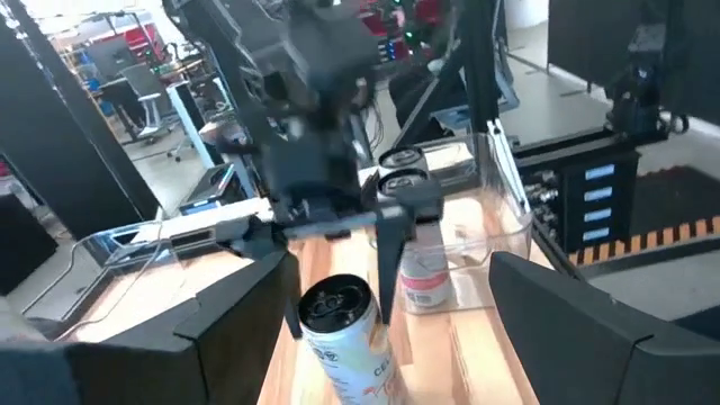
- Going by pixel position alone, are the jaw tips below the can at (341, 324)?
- no
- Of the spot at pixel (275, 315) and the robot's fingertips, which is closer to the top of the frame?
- the robot's fingertips
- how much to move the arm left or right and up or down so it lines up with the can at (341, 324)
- left 0.025 m and down 0.104 m
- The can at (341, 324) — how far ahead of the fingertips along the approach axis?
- ~0.107 m
